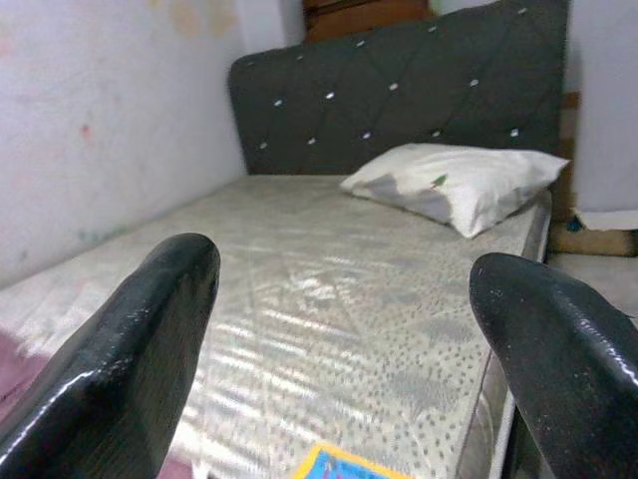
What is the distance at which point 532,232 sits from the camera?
1032mm

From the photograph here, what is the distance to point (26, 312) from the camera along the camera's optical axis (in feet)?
3.324

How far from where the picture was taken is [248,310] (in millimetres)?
870

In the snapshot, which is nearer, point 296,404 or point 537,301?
point 537,301

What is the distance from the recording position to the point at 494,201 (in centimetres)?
105.1

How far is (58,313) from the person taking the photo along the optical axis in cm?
98.3

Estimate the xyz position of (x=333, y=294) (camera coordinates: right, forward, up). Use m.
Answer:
(0.027, 0.881, -0.120)

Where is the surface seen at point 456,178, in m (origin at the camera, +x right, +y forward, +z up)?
(0.368, 1.107, 0.167)

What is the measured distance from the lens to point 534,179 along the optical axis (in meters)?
1.093

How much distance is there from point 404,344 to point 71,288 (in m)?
0.924

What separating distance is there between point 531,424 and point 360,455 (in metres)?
0.494

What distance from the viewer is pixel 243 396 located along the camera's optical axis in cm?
64.0

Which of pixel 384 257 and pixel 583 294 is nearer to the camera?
pixel 583 294

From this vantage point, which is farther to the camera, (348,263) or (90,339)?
(348,263)

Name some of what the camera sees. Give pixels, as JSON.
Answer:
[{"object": "dark tufted headboard", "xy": [399, 90]}]

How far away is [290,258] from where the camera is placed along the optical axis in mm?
1080

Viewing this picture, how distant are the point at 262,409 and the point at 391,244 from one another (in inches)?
22.97

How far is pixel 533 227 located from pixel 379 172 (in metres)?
0.502
